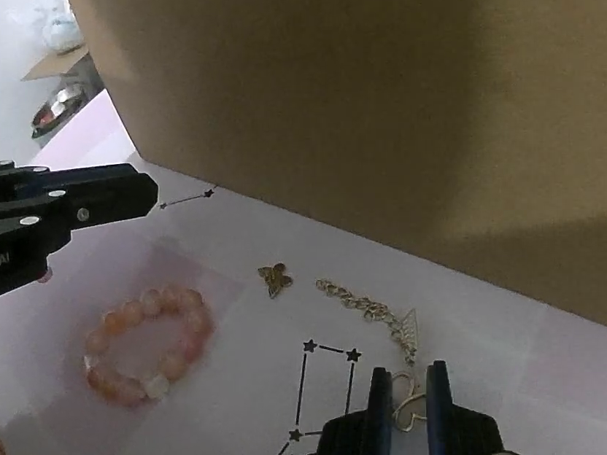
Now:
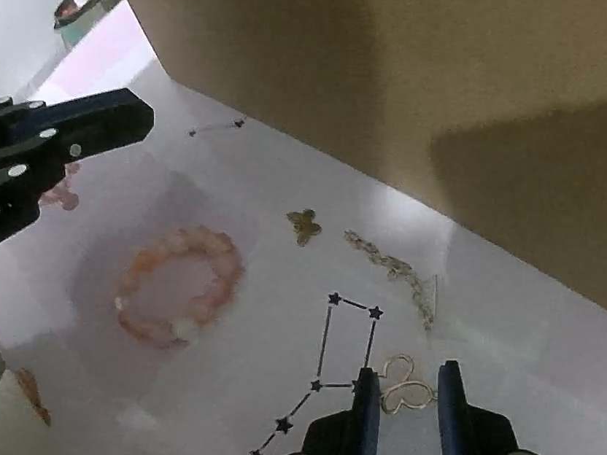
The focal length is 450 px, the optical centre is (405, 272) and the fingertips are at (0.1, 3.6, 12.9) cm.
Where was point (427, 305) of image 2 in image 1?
[407, 340]
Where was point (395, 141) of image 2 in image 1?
[362, 185]
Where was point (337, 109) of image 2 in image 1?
[305, 161]
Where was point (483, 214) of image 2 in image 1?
[454, 245]
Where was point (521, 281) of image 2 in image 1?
[500, 305]
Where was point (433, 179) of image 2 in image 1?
[402, 217]
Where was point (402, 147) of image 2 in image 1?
[370, 191]
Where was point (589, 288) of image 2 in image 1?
[571, 302]
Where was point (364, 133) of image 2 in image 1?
[332, 184]
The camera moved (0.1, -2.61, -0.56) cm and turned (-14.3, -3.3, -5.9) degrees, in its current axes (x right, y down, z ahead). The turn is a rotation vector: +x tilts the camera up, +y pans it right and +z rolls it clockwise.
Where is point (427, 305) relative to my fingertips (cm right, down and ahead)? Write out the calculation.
Match in image 1: (407, 340)
Lens distortion: small
Without the rotation = (407, 340) rotated by (14.3, 3.3, 5.9) degrees = (432, 228)
Disparity in y = 228 - 305 = -77 px
Pixels from centre = 228 - 272 = -44 px
Depth = (focal length * move down - pixels from centre * move ahead) / disparity = (450 * (-2.61) - (-44) * (-0.56)) / (-77) = (-1174.5 - 24.64) / (-77) = -1199.14 / (-77) = 15.6 cm
Right of the camera = (x - centre x) * depth / focal length = (427 - 405) * 15.6 / 450 = 0.8 cm
Down from the camera = (y - centre y) * depth / focal length = (305 - 272) * 15.6 / 450 = 1.1 cm
From the fingertips = (right, down, depth) - fingertips = (0.8, 1.1, 15.6) - (0.1, 3.6, 12.9) = (0.7, -2.5, 2.7) cm
Between the fingers? no
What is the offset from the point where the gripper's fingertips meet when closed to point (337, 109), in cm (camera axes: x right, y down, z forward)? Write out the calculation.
Match in image 1: (305, 161)
Lens distortion: small
Without the rotation = (305, 161) rotated by (14.3, 3.3, 5.9) degrees = (342, 24)
Disparity in y = 24 - 109 = -85 px
Pixels from centre = 24 - 272 = -248 px
Depth = (focal length * move down - pixels from centre * move ahead) / disparity = (450 * (-2.61) - (-248) * (-0.56)) / (-85) = (-1174.5 - 138.88) / (-85) = -1313.38 / (-85) = 15.5 cm
Right of the camera ≈ -2.5 cm
Down from the camera ≈ -5.9 cm
From the fingertips = (right, down, depth) - fingertips = (-2.5, -5.9, 15.5) - (0.1, 3.6, 12.9) = (-2.6, -9.5, 2.6) cm
Between the fingers? no
